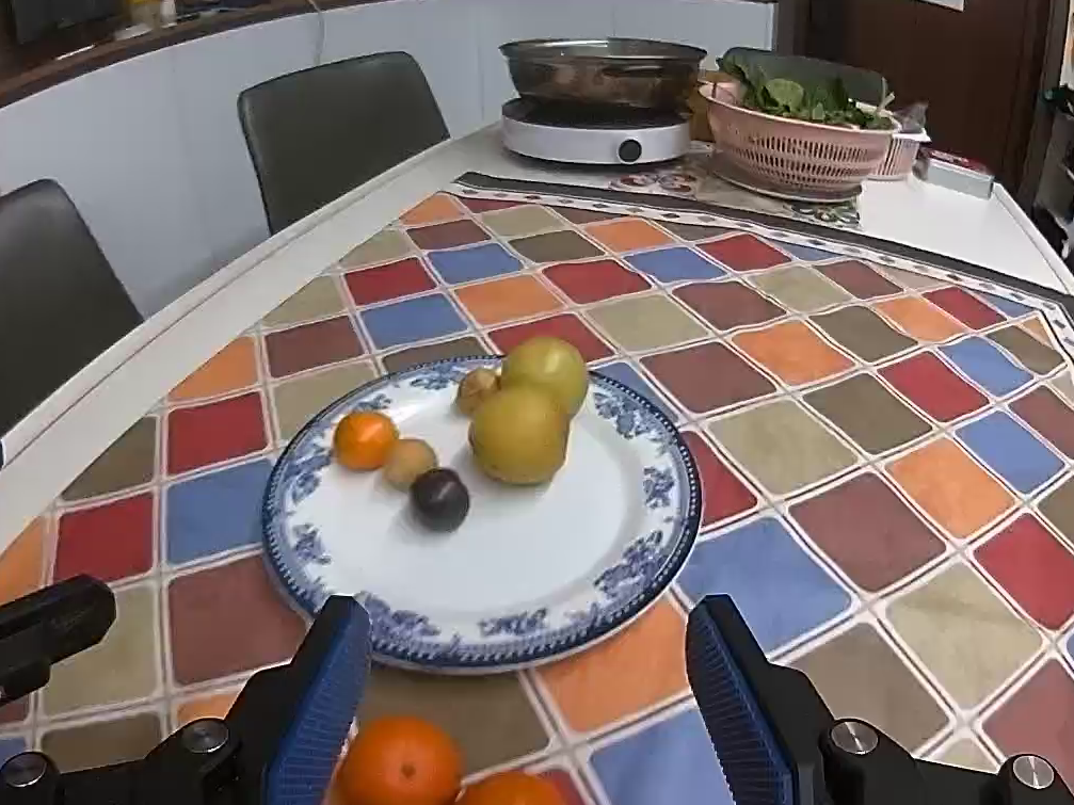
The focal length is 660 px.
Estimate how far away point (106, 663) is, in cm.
24.8
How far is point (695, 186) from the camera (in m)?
0.716
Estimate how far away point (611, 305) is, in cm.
48.2
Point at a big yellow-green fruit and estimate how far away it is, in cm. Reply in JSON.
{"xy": [521, 421], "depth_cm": 31.2}
